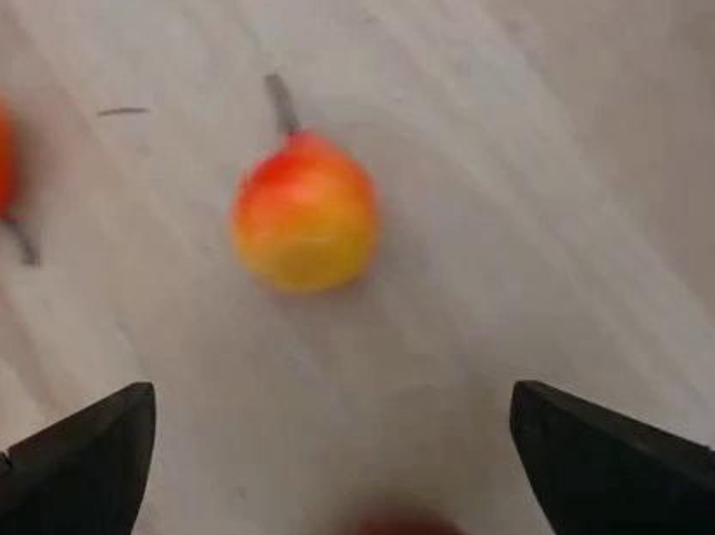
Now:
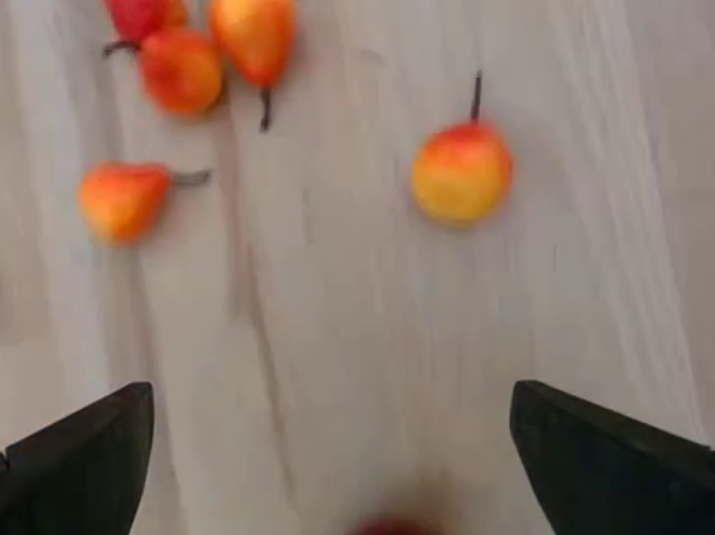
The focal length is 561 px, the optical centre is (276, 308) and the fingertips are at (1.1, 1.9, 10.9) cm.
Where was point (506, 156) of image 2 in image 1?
[359, 170]
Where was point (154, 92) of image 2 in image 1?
out of view
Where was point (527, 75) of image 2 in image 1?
[338, 50]
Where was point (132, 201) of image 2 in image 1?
out of view
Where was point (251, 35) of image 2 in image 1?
out of view
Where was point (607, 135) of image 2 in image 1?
[477, 84]
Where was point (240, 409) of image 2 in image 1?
out of view
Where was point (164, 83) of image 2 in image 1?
out of view
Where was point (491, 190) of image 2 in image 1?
[358, 224]
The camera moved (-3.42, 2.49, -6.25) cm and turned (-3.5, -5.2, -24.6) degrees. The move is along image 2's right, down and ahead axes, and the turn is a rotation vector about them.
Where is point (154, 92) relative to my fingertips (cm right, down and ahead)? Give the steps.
Same point in image 1: out of view, so can't triangulate
Depth ≈ 20.0 cm
Right of the camera = (x - centre x) * depth / focal length = (154 - 276) * 20.0 / 561 = -4.3 cm
Down from the camera = (y - centre y) * depth / focal length = (92 - 308) * 20.0 / 561 = -7.7 cm
From the fingertips = (right, down, depth) - fingertips = (-4.3, -7.7, 20.0) - (1.1, 1.9, 10.9) = (-5.4, -9.6, 9.1) cm
Would the fingertips close on that exact spot? no
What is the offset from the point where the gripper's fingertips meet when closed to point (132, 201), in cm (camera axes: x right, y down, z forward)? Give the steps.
Same point in image 1: out of view, so can't triangulate
Depth ≈ 20.3 cm
Right of the camera = (x - centre x) * depth / focal length = (132 - 276) * 20.3 / 561 = -5.2 cm
Down from the camera = (y - centre y) * depth / focal length = (201 - 308) * 20.3 / 561 = -3.9 cm
From the fingertips = (right, down, depth) - fingertips = (-5.2, -3.9, 20.3) - (1.1, 1.9, 10.9) = (-6.3, -5.8, 9.4) cm
Would the fingertips close on that exact spot? no
